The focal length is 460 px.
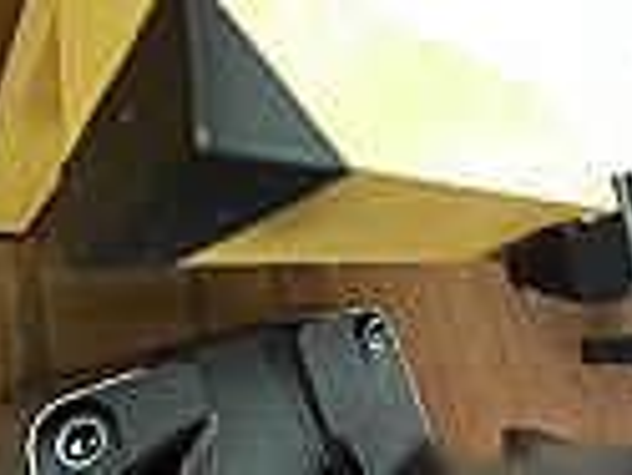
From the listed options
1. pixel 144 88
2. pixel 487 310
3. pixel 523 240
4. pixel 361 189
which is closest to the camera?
pixel 144 88

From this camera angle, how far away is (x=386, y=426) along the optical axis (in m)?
0.829

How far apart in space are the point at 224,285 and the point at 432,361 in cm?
74.2

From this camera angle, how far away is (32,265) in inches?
30.75

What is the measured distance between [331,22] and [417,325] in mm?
1357

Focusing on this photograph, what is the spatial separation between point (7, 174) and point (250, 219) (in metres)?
0.489

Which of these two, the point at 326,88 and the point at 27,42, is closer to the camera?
the point at 326,88

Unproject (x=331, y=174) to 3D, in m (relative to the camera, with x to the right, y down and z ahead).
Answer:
(0.004, -0.019, 0.136)

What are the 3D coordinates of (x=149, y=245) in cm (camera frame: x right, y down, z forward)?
(-6.5, 0.3, 17.3)

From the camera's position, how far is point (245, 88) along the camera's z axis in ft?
0.390

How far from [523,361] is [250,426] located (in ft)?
4.514

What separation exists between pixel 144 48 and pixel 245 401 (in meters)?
0.669

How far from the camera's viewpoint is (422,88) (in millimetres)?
176

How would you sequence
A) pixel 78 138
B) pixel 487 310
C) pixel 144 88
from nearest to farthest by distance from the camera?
pixel 144 88
pixel 78 138
pixel 487 310

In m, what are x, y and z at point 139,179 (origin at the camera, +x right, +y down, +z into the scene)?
(-0.053, -0.017, 0.133)

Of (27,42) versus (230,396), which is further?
(230,396)

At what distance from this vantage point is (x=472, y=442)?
1451 millimetres

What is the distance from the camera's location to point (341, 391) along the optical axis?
0.793 meters

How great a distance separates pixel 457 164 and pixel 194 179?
102 mm

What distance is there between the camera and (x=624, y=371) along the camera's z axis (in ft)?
7.570

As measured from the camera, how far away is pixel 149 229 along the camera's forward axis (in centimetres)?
15.5

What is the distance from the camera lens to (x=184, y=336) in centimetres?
93.1

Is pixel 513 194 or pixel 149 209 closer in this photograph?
pixel 149 209
